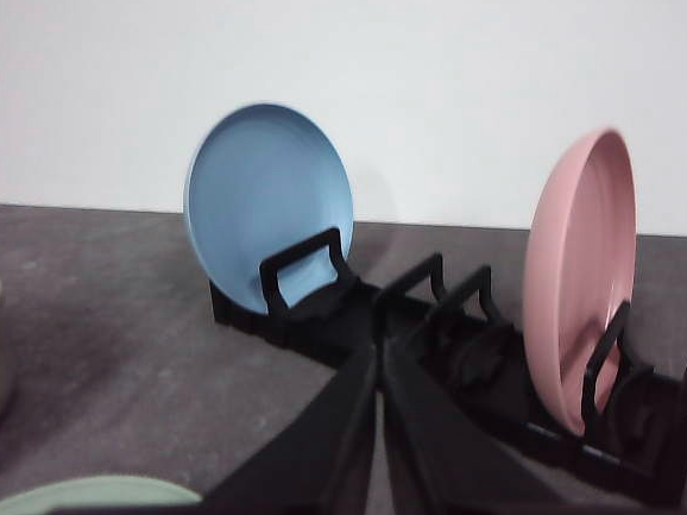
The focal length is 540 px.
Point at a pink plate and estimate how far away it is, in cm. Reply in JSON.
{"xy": [582, 238], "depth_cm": 38.9}
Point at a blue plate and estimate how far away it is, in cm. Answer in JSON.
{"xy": [268, 183], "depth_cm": 52.8}
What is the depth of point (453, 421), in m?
0.088
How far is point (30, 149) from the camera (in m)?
0.842
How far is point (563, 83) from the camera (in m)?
0.671
